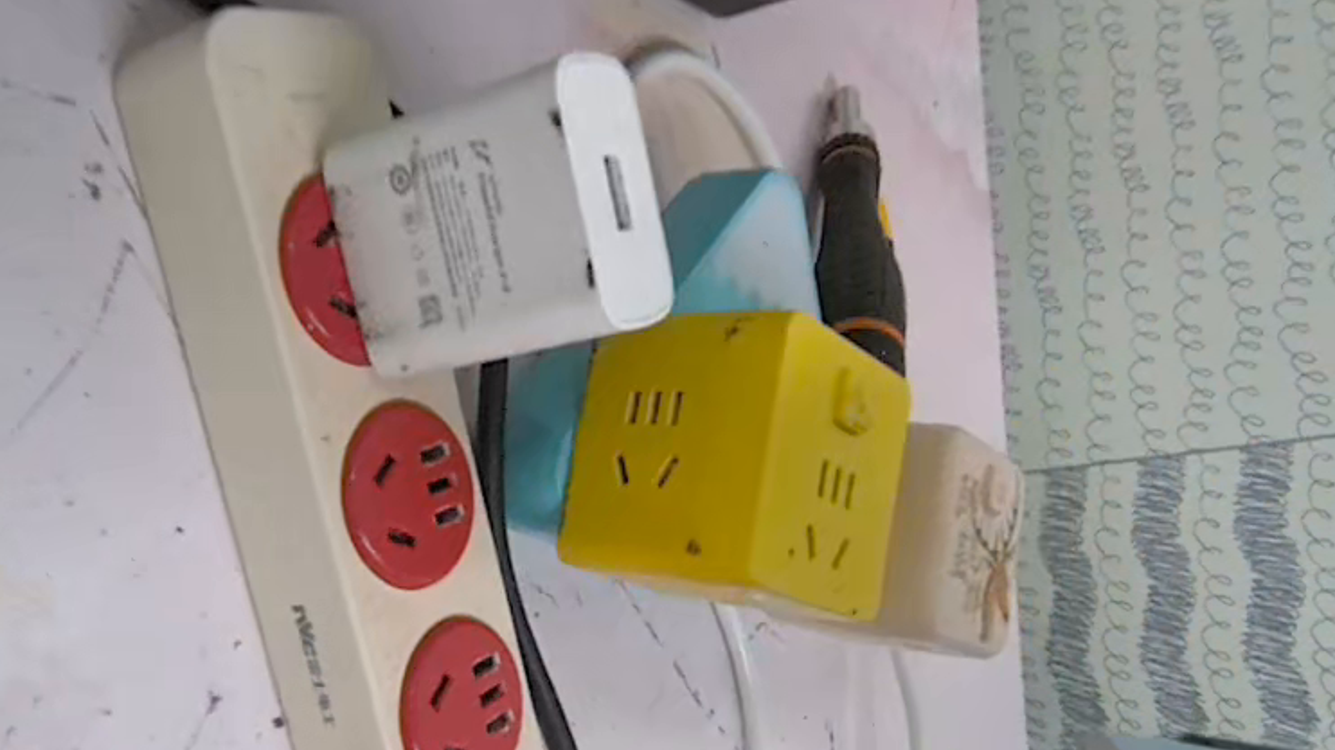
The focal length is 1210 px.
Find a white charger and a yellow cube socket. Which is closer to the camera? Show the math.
White charger: pixel (499, 209), depth ~ 21.9 cm
Yellow cube socket: pixel (738, 427), depth ~ 26.5 cm
Depths: 21.9 < 26.5
Answer: white charger
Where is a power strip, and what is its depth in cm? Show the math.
Location: (342, 448)
Edges: (266, 649), (500, 590)
Span in pixels = sqrt((500 - 266)**2 + (649 - 590)**2) = 241 px
Physical span ~ 5.0 cm
Depth = focal length * physical span / span in pixels = 1210 * 5.0 / 241 = 25.1 cm
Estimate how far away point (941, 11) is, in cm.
64.8
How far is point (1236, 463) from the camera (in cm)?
69.2
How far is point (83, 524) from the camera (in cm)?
22.4
